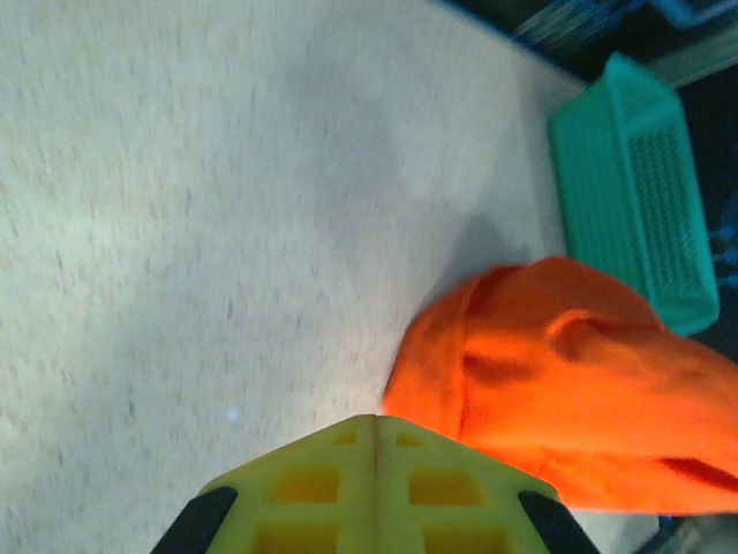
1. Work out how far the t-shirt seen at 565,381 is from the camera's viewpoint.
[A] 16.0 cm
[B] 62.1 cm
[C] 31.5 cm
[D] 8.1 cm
C
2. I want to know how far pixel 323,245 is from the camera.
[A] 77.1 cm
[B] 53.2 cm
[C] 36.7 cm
C
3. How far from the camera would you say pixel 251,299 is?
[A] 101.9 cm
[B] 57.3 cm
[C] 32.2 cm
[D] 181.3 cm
C
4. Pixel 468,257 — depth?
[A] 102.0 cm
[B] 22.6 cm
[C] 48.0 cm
C
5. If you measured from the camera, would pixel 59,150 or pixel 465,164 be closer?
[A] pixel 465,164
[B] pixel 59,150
B
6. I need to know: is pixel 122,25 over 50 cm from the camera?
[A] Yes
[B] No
B
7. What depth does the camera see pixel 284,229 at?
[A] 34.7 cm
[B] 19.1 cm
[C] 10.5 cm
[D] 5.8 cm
A
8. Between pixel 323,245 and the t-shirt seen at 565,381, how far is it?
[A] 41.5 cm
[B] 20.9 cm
B
